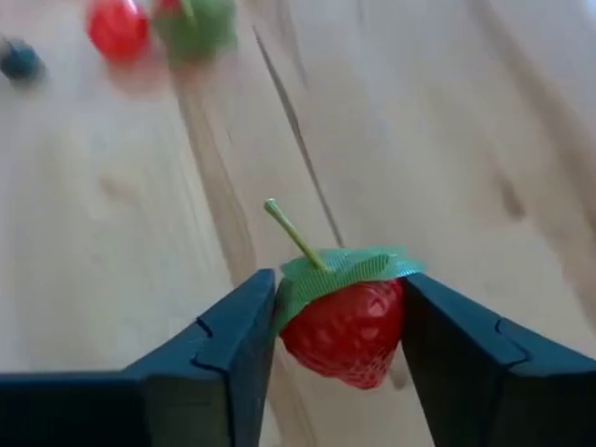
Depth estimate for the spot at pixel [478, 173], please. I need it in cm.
18.0
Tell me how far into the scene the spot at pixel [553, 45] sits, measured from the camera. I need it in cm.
21.4
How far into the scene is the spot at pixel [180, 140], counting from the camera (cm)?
16.9
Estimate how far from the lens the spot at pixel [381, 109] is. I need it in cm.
18.6
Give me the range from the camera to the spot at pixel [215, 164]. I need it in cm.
16.7
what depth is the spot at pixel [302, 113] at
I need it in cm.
18.0
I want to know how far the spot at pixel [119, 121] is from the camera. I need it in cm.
16.9
